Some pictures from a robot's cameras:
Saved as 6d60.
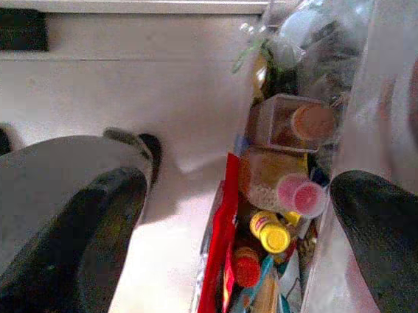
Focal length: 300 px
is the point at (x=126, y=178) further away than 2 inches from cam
yes
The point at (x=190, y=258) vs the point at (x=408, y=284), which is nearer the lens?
the point at (x=408, y=284)
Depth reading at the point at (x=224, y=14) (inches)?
23.8 inches
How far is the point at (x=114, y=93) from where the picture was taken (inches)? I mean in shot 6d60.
23.9 inches
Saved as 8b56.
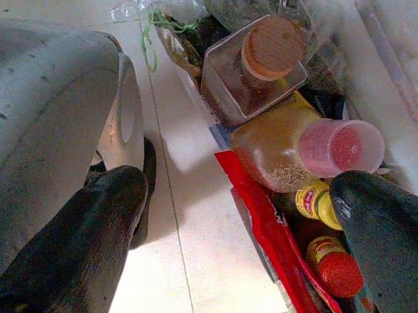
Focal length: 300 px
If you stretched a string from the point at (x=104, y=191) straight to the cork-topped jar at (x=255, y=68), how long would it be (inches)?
6.4 inches
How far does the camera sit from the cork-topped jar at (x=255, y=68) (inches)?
8.3 inches
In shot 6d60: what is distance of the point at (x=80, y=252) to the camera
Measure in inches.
2.4 inches
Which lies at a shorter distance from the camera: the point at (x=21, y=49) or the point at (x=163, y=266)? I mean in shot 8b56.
the point at (x=21, y=49)
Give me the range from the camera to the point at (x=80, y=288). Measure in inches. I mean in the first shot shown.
2.4 inches
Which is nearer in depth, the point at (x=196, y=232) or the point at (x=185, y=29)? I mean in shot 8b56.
the point at (x=185, y=29)
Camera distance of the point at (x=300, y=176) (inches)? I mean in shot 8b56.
10.1 inches
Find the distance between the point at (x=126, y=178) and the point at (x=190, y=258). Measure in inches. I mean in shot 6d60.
24.3 inches
